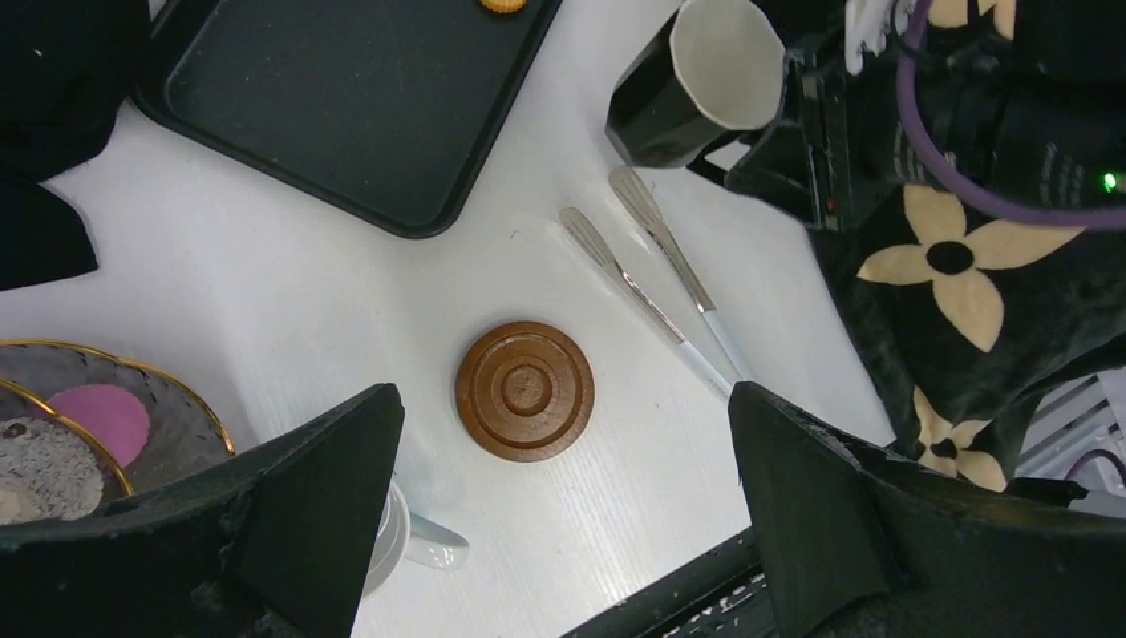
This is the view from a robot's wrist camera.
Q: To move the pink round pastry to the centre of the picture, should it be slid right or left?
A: right
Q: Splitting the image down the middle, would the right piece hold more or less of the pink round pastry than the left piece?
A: less
